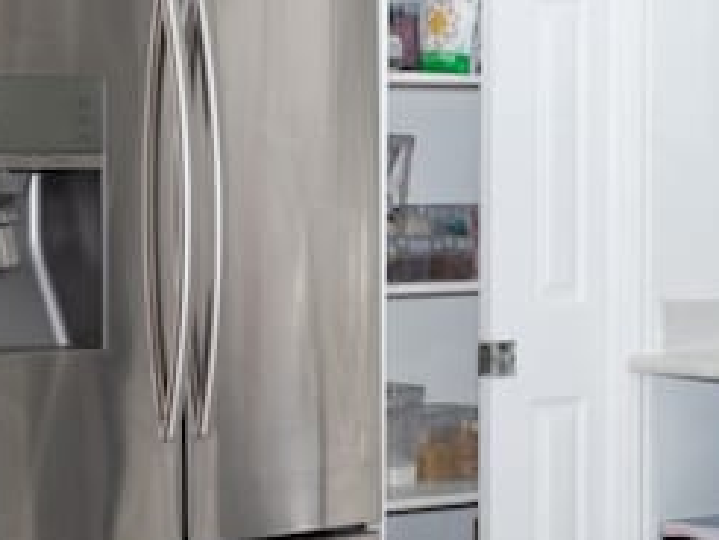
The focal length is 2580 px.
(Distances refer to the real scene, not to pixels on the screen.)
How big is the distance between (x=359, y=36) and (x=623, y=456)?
4.15 ft

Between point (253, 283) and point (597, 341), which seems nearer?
point (253, 283)

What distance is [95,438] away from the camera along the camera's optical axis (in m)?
3.93

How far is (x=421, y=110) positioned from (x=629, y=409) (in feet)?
2.74

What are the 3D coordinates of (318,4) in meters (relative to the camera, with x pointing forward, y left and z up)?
(4.22, 0.07, 0.43)

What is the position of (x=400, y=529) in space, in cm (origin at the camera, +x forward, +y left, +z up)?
(558, -9, -56)

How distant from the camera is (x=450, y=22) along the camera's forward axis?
5228 millimetres

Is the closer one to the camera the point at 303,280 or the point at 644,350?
the point at 303,280

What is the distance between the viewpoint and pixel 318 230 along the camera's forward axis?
4.21 m

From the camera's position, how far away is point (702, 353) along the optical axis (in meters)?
5.24

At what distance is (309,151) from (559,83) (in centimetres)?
101

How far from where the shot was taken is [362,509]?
4296mm

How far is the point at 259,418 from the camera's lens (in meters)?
4.13

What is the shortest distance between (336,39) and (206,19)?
0.92ft

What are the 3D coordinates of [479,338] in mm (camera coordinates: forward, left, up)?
(5133, -239, -137)

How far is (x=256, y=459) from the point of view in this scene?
4133 mm

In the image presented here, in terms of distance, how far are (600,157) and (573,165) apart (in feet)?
0.23

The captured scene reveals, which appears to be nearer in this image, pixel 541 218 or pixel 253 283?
pixel 253 283

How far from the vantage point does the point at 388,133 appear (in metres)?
5.41

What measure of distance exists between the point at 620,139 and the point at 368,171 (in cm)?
100

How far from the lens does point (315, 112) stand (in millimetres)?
4215
